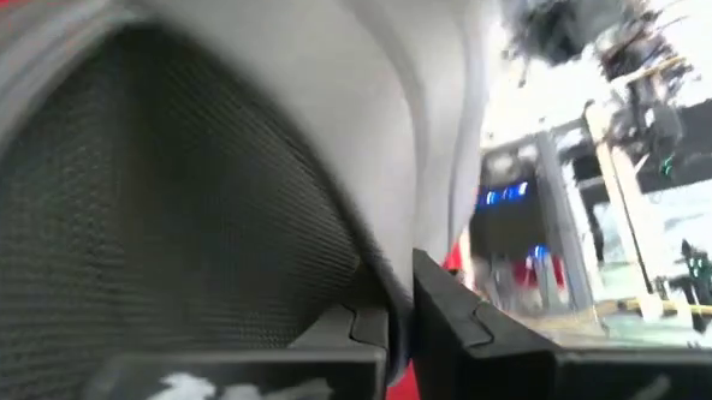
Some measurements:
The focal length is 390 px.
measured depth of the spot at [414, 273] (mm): 90
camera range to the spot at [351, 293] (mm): 77
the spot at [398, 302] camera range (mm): 87
